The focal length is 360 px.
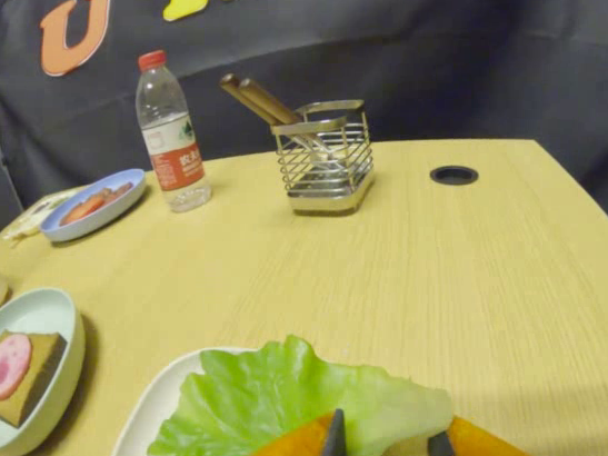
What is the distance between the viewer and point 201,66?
0.675m

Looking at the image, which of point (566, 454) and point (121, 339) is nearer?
point (566, 454)

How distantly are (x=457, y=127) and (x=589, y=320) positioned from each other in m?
0.554

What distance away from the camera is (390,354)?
183 mm

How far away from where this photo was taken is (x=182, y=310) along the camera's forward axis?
0.873 feet

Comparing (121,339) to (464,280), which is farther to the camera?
(121,339)

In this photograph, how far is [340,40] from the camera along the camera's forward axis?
0.585 m

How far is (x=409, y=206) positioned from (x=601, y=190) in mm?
541

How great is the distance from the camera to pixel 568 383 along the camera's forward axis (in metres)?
0.125

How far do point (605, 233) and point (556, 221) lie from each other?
48 mm

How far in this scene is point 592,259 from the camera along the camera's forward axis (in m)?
0.203

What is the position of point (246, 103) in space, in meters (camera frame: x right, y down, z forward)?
(-0.054, -0.119, 0.284)

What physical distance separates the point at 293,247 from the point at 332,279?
0.068 m

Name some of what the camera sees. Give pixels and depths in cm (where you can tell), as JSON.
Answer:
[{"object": "bread", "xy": [21, 378]}, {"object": "pale green plate", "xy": [55, 311]}, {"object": "white tray", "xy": [143, 428], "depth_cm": 15.8}]

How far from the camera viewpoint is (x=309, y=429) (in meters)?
0.119

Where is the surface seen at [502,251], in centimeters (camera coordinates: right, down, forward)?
(14.9, 1.9, 24.1)

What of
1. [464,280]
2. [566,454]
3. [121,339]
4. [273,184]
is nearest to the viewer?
[566,454]

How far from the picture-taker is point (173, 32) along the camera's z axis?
25.47 inches
